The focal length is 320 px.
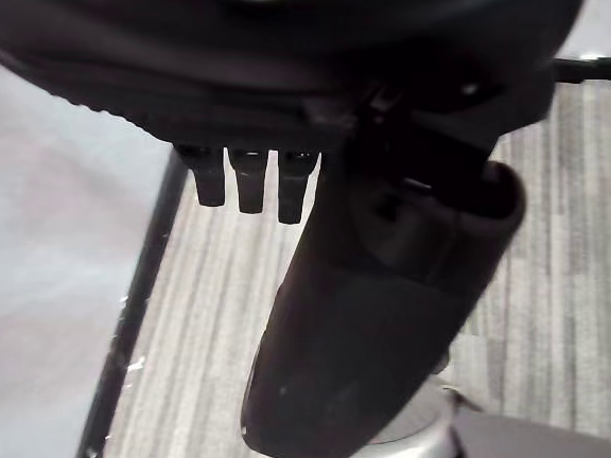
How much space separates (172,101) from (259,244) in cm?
61.1

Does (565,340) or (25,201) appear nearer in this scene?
(25,201)

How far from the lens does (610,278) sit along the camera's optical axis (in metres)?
0.588

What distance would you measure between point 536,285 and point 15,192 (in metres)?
0.813

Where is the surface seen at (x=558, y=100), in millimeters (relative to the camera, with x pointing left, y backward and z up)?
(-581, -748, 296)

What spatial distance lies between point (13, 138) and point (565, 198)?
2.991 feet

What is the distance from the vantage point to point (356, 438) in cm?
11.2

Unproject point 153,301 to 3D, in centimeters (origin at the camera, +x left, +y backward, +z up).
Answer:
(31.1, -63.7, -14.8)

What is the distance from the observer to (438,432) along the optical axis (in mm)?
221

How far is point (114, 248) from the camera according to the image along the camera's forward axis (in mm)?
540

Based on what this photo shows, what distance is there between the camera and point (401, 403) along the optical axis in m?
0.105

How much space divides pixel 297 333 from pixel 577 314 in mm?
693

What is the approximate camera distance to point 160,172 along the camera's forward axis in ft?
2.145

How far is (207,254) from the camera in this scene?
66.6 centimetres

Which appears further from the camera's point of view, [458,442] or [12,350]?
[12,350]

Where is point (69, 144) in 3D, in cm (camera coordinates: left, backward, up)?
(32.7, -43.0, 11.7)

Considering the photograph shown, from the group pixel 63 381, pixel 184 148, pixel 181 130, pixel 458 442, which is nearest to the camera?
pixel 181 130

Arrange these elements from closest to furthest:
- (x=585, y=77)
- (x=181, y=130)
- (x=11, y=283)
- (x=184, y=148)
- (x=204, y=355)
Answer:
(x=181, y=130), (x=184, y=148), (x=11, y=283), (x=204, y=355), (x=585, y=77)

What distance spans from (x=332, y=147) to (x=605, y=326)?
732mm

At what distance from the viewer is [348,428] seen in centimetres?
10.9

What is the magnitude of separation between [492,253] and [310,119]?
47 millimetres

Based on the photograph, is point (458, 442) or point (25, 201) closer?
point (458, 442)

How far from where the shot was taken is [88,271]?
489mm
